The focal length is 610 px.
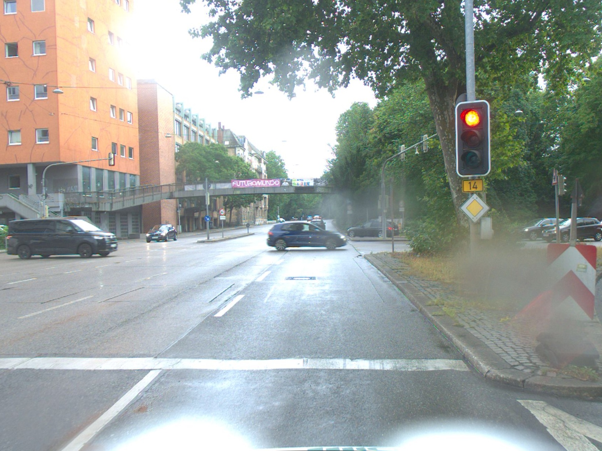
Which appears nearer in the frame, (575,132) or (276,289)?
(276,289)

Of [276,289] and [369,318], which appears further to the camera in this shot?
[276,289]

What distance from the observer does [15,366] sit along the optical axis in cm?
651

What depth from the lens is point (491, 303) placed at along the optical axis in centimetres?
982

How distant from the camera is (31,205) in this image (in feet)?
188

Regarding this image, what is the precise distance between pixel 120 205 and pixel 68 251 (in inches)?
1331

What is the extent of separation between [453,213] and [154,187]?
51.5 meters

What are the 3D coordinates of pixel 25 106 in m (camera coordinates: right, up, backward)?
(-26.02, 10.66, -58.26)

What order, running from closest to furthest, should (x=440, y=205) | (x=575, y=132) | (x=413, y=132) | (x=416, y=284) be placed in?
(x=416, y=284), (x=440, y=205), (x=413, y=132), (x=575, y=132)

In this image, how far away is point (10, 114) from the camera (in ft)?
192

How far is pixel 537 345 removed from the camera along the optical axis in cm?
671

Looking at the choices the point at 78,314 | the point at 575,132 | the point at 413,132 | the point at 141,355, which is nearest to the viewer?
the point at 141,355

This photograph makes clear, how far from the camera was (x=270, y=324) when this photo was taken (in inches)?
357

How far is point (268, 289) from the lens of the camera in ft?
45.0

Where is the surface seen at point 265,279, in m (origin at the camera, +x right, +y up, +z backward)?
(-0.92, -1.34, -15.96)

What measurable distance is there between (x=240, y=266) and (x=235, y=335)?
42.6 ft

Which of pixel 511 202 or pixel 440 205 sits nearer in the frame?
pixel 440 205

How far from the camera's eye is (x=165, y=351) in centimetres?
712

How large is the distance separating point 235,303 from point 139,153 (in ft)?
219

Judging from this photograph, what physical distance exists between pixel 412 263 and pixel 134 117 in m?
61.4

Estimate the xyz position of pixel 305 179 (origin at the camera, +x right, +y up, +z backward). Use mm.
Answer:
(620, 5551, -76343)

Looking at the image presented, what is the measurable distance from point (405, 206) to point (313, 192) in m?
23.2

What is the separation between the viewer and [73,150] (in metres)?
60.0
